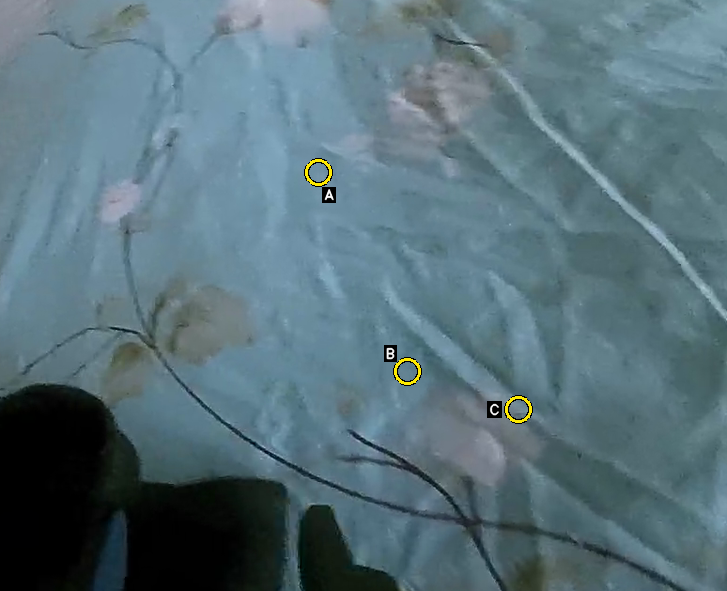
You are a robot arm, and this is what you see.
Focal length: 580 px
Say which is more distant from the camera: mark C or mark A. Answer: mark A
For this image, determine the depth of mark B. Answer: about 17.8cm
